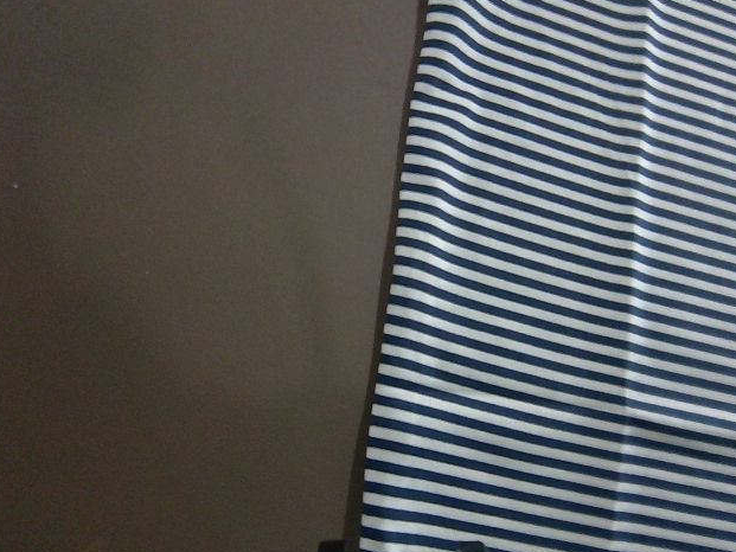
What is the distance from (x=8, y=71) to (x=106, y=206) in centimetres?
5.0

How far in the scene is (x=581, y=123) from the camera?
0.20m

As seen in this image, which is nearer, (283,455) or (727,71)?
(283,455)

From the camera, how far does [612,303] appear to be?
7.47 inches

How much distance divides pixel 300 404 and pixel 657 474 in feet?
0.40

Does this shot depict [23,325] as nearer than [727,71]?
Yes

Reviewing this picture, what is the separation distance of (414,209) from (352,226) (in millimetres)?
21

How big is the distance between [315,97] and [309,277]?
59 millimetres

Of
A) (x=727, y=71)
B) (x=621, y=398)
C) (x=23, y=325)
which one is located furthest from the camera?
(x=727, y=71)

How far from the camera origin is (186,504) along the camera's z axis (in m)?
0.16

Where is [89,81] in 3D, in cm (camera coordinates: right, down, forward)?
(-8.6, -6.0, 16.9)

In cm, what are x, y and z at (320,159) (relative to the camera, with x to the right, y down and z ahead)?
(-1.5, -3.8, 17.8)

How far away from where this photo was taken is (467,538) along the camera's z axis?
6.70 inches

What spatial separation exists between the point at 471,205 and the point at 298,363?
7.7cm

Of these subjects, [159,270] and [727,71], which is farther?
[727,71]

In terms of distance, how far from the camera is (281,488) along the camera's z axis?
164 millimetres

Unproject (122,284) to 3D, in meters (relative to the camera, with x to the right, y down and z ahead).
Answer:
(-0.073, 0.003, 0.163)

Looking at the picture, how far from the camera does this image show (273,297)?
0.560ft

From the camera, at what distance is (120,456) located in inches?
6.21

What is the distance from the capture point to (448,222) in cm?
18.3

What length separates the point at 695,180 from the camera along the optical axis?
0.665 feet

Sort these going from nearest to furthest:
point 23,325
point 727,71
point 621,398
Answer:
1. point 23,325
2. point 621,398
3. point 727,71

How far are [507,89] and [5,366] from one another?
18.2 centimetres
